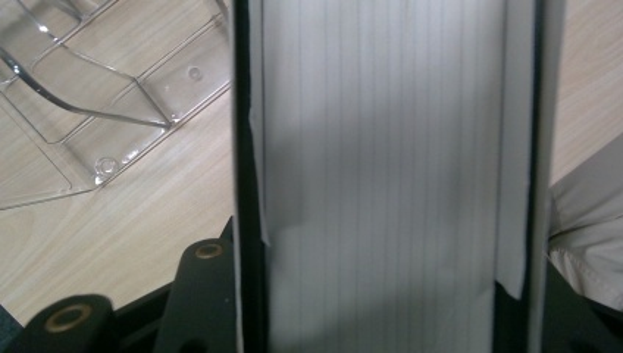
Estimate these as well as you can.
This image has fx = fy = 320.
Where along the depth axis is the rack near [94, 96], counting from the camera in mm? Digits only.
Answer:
239
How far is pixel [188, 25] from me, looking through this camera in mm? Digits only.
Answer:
240
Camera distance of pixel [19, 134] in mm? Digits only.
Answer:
237
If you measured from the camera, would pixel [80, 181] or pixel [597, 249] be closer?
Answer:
pixel [80, 181]
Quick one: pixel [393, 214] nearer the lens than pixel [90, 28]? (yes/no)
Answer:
yes
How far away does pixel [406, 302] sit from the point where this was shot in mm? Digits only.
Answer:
62
